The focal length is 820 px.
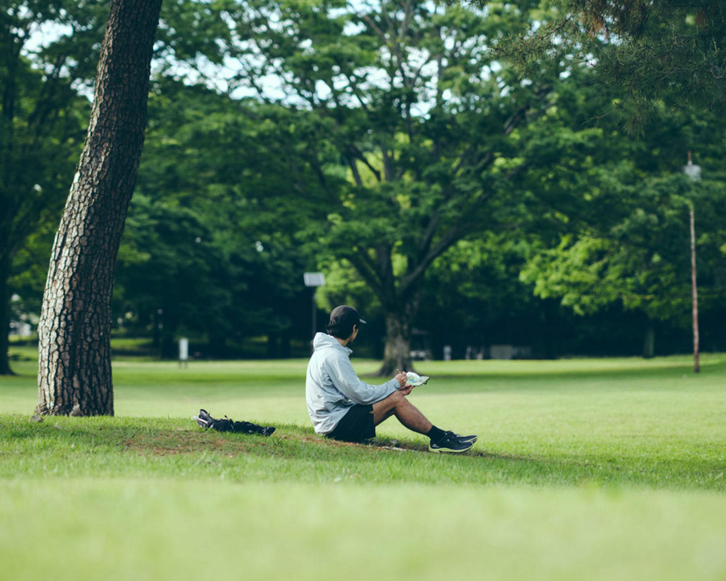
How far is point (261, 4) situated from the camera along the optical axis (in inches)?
1134

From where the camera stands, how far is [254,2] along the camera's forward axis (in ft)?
94.3

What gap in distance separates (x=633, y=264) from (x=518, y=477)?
3529cm

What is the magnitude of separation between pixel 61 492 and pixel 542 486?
3.86m

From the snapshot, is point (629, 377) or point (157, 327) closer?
point (629, 377)

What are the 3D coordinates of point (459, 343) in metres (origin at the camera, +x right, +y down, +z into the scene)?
(8.19, 4.54, 69.88)

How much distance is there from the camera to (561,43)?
33.7 feet

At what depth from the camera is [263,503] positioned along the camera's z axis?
15.0ft

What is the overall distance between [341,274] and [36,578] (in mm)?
55102

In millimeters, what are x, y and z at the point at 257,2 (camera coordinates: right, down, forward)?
(-3682, -10093, 28703)

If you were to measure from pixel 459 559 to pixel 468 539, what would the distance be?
12.8 inches

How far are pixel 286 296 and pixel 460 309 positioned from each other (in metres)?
16.1

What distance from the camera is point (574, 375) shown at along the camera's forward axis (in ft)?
113

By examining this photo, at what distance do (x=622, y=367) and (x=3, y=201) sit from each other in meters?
30.3

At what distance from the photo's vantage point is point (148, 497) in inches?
191

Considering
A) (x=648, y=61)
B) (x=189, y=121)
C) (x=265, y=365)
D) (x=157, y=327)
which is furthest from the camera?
(x=157, y=327)

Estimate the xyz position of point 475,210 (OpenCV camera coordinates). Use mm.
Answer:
(4237, -3005, 30891)

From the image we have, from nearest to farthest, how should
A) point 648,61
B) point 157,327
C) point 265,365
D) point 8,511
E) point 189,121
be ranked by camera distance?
1. point 8,511
2. point 648,61
3. point 189,121
4. point 265,365
5. point 157,327

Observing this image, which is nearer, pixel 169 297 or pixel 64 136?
pixel 64 136

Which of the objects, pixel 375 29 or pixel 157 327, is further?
pixel 157 327

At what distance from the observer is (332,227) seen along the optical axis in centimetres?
2880

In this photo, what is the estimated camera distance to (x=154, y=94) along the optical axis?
29.2 meters

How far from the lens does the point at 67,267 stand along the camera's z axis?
1071cm
